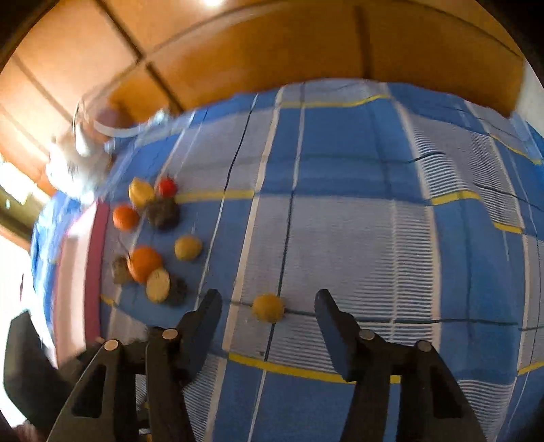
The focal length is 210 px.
From this vantage point, how far off is the spot at pixel (327, 192)? Say it as you would aloud. -> nineteen centimetres
Looking at this photo, what's the depth of the small tan ball located at (268, 307)? Say it as you would aloud. -> sixteen centimetres
The spot at pixel (101, 264) vs the spot at pixel (407, 145): is the first one nearer the camera? -> no
Is it the spot at pixel (126, 117) or the spot at pixel (270, 343) that's farther from the camera? -> the spot at pixel (126, 117)
